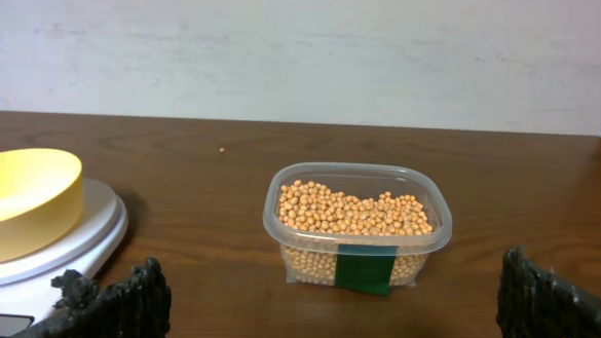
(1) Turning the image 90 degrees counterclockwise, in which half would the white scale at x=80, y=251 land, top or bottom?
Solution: Bottom.
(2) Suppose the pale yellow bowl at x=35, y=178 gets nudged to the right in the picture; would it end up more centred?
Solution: Yes.
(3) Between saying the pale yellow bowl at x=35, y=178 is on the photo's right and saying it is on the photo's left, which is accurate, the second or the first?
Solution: The second.
